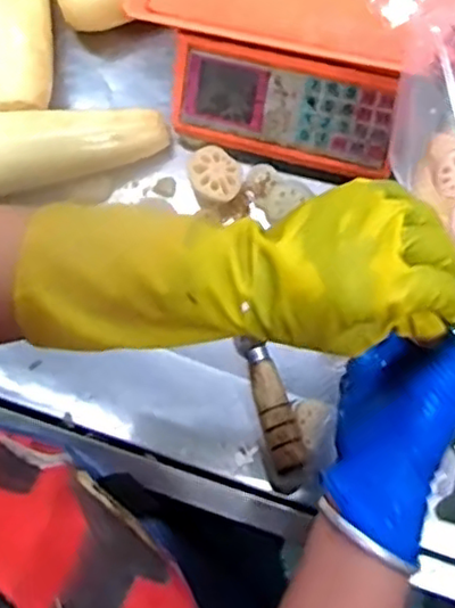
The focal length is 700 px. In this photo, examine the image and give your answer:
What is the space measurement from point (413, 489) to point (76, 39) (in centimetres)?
51.2

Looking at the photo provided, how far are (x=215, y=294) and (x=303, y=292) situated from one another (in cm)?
4.9

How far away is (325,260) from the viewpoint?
34.7 centimetres

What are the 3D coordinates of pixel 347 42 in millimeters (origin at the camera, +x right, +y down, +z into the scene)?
(96, -208, 525)

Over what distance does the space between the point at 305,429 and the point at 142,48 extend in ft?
1.271

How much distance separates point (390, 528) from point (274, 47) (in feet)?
1.183

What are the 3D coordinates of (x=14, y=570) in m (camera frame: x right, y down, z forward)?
(-0.068, 0.083, 0.260)

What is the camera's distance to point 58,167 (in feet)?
2.033

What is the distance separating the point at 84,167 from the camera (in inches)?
24.65

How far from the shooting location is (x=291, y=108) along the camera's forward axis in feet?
1.928

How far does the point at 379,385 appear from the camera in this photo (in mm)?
423

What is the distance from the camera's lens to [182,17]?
55.3cm

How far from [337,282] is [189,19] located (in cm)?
32.0

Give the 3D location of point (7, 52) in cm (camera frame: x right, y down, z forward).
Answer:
(-19.8, -22.6, 61.2)

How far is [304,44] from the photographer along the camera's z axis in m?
0.536

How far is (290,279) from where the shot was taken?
0.353m

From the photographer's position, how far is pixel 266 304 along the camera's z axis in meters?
0.362
